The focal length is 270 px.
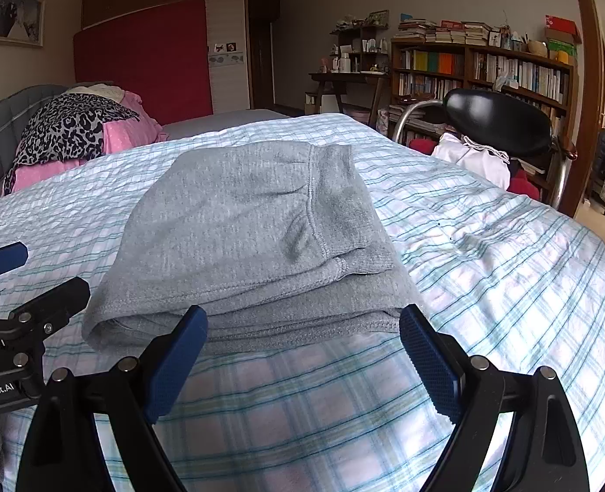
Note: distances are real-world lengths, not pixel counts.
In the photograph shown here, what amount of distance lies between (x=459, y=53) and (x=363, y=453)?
2.252 meters

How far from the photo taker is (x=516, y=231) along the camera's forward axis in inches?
8.15

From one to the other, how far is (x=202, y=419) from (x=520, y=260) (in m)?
0.255

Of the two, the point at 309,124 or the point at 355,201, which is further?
the point at 309,124

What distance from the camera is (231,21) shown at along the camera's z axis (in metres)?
2.590

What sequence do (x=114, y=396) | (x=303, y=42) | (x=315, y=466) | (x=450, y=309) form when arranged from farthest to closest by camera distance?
(x=303, y=42) → (x=450, y=309) → (x=315, y=466) → (x=114, y=396)

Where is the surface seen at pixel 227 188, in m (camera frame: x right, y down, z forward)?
(-0.067, -0.051, 0.229)

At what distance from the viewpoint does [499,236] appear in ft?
0.678

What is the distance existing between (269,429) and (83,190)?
57.9 cm

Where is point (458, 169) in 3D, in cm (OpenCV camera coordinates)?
(26.8, -12.8, 39.0)

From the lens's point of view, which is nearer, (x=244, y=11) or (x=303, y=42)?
(x=244, y=11)

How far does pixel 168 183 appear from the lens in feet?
0.806

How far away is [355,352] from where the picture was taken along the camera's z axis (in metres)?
0.135

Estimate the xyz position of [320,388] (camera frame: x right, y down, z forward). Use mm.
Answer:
(9, 70, 120)

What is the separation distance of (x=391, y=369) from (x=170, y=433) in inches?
4.58

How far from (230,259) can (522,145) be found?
973 mm

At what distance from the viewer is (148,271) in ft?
0.528

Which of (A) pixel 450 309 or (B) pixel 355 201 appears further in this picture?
(B) pixel 355 201

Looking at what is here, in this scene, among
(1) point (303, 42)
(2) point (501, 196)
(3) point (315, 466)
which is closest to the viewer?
(3) point (315, 466)

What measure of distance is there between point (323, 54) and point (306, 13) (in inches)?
37.98

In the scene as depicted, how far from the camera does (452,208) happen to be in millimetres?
277

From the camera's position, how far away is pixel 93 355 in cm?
13.8

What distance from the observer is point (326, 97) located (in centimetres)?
302.7
